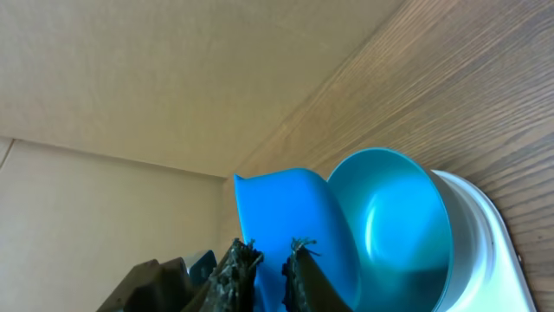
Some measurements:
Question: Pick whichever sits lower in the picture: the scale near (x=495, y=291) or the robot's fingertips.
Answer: the scale near (x=495, y=291)

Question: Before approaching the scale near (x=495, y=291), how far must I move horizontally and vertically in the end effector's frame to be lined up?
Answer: 184mm right, 130mm down

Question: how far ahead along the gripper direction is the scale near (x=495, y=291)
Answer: 94mm

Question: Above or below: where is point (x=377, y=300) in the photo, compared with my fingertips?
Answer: below

